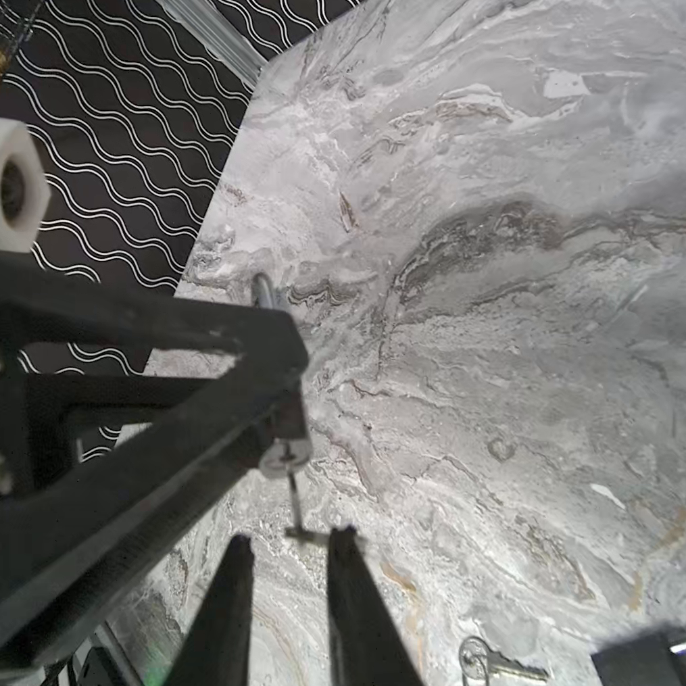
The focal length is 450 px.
| gripper move toward the grey padlock | 133 mm right, 107 mm down, 30 mm forward |
| forward reach from the fingertips to the small silver key | 58 mm |
| horizontal and vertical end effector correction for the small silver key | 94 mm right, 155 mm down |
